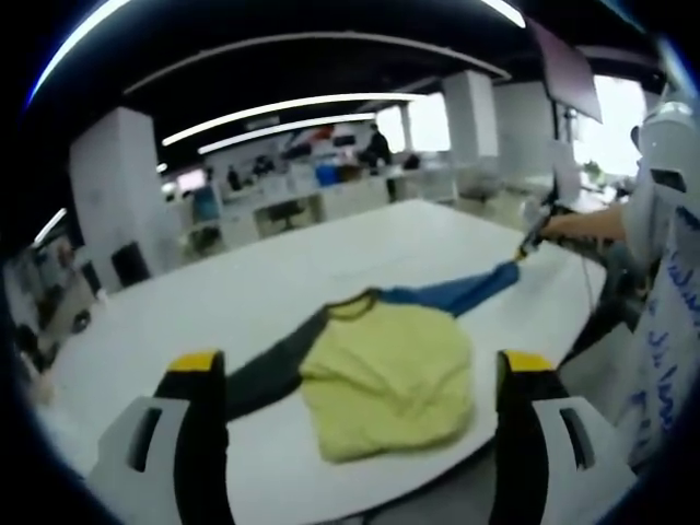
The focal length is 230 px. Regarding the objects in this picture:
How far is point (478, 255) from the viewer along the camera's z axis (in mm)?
696

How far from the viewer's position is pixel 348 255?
2.743 ft

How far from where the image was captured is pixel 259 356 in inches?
17.22

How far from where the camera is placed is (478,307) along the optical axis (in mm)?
480

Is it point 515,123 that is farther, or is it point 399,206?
point 515,123

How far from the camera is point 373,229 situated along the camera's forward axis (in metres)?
1.05

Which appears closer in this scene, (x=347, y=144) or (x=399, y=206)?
(x=399, y=206)

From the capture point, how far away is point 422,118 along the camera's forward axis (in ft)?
17.61

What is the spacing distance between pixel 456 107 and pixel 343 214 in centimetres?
345.9

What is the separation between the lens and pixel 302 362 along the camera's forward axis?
411 mm

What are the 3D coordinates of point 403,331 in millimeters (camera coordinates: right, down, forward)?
(90, 152, 448)

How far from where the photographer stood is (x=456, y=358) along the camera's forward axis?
348 mm

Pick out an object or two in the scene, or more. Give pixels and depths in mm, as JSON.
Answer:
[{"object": "dark grey sleeve", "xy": [268, 373], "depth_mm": 391}, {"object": "blue sleeve", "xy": [465, 292], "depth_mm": 536}, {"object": "white table", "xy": [219, 295], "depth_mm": 692}]

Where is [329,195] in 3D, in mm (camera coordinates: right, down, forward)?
(-320, -678, 2519)

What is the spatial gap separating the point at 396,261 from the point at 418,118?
6307 mm

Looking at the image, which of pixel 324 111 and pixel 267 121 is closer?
pixel 267 121

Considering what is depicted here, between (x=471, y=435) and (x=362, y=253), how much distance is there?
2.246 ft

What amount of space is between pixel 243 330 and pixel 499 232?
960 mm
